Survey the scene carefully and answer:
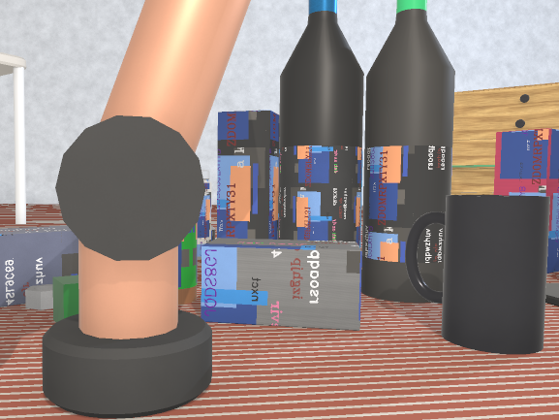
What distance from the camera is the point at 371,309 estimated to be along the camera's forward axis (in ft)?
1.60

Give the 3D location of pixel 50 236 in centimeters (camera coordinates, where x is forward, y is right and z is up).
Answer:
(48.5, -22.3, -2.6)

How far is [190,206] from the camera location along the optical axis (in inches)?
10.09

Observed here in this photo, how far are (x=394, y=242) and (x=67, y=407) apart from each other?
362mm

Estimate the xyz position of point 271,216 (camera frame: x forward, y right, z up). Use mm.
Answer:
(621, -10, -8)

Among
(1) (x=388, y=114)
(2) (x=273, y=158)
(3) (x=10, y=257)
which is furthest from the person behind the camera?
(2) (x=273, y=158)

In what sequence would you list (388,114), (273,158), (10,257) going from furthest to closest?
(273,158) > (388,114) > (10,257)

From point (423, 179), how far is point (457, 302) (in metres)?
0.16

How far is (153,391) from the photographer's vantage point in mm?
247

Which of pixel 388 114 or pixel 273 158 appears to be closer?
pixel 388 114

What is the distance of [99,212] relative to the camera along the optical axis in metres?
0.24

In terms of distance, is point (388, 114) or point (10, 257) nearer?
point (10, 257)

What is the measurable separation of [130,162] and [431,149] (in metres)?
0.35

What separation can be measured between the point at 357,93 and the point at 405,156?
80mm

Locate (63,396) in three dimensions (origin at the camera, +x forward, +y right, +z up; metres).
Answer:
(0.246, -0.107, -0.093)

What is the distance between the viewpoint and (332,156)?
518mm

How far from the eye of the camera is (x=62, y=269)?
0.49 metres

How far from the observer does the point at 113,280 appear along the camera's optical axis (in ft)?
0.85

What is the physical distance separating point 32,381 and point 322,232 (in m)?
0.31

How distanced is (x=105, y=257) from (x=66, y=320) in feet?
0.21

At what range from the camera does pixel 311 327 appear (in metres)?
0.42

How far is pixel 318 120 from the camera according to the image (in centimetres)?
51.5

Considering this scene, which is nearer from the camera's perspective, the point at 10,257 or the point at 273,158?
the point at 10,257
